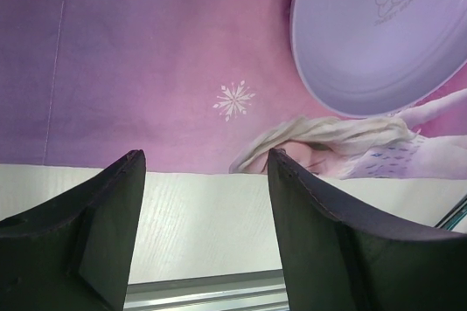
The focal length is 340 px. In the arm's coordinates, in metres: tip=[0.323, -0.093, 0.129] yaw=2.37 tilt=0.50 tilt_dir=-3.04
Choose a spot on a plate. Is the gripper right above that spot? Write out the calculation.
Plate: at (391, 17)
Where the gripper would land: (155, 72)
Error right in the picture ≈ 0.196 m
Error up in the picture ≈ 0.024 m
Picture right, in the arm's axes = (cos(yaw), sin(yaw)) = (cos(2.37), sin(2.37)) = (-0.717, 0.697)
Picture up, in the arm's axes = (-sin(yaw), cos(yaw)) = (-0.697, -0.717)
Move = error right × picture right + error up × picture up = 0.196 × (-0.717, 0.697) + 0.024 × (-0.697, -0.717) = (-0.157, 0.119) m
New position = tip + move = (0.323, -0.093) + (-0.157, 0.119) = (0.166, 0.026) m
Length of the move = √((-0.157)² + 0.119²) = 0.197 m
Lined up (within 0.02 m)? 0.197 ≥ 0.02, so no
